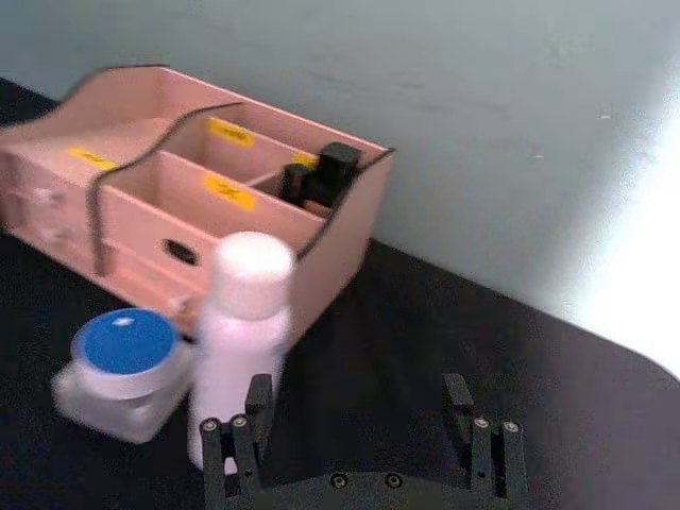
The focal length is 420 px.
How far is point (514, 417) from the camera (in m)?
0.333
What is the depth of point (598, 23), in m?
0.358
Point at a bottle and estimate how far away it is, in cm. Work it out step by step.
Pixel: (244, 319)
Edge pixels: (198, 347), (284, 355)
Size in the image = sqrt((284 - 198)^2 + (355 - 347)^2) = 86 px
True size ≈ 4.1 cm
Distance = focal length * true size / size in the image = 420 * 4.1 / 86 = 20.0 cm
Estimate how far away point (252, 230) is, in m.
0.335
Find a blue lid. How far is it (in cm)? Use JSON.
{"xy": [129, 340], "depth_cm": 24.1}
